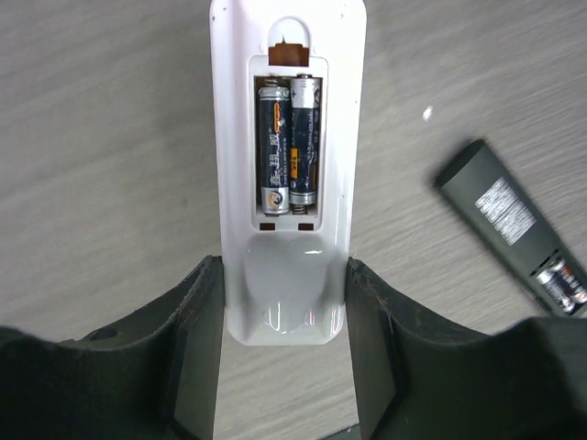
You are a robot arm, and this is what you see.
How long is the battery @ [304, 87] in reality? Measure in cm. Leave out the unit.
5
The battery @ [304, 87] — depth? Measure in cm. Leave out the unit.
12
